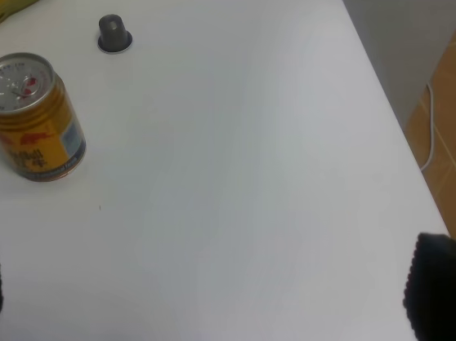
Which vertical direction in the frame gets the small grey capsule @ (114, 34) over to the can @ (29, 117)?
Down.
Would the can @ (29, 117) need to be nudged right or left to be horizontally centred in the image?
Right.
Please indicate whether the small grey capsule @ (114, 34) is to the right or left of the gripper jaws in the image.
Left.
